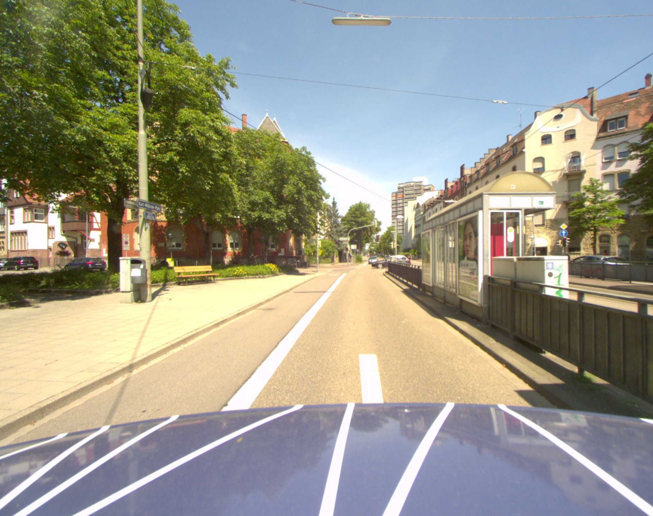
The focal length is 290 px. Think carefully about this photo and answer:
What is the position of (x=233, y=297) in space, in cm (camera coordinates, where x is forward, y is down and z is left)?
(1136, 149, 340)

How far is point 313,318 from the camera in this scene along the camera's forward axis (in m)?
7.74

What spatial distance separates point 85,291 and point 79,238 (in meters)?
43.9

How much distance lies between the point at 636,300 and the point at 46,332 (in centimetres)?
1657

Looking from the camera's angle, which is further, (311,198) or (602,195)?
(602,195)

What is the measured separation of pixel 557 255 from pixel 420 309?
37.2m

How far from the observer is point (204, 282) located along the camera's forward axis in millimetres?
15119

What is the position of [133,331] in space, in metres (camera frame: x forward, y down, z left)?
(6.53, 1.54, 3.98)

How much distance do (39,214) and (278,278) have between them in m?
48.6

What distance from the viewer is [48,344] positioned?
558 cm

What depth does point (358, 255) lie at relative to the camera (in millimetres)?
61181

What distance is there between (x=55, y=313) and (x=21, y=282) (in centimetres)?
716

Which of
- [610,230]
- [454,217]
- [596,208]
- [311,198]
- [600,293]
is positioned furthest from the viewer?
[610,230]

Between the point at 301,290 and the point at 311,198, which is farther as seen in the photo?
the point at 311,198

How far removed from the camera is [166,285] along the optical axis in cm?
1347

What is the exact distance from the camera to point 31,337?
601 centimetres

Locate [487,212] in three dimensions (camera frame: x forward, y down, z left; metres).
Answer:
(5.36, -0.87, -3.11)

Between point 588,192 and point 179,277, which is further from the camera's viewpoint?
point 588,192

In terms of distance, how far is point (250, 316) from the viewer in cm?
857

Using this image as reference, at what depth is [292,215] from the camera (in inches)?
849

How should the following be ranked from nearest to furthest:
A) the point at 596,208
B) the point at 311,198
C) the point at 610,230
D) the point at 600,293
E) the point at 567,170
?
the point at 600,293 < the point at 311,198 < the point at 596,208 < the point at 610,230 < the point at 567,170

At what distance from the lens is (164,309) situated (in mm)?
8966

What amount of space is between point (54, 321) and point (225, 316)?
3624mm
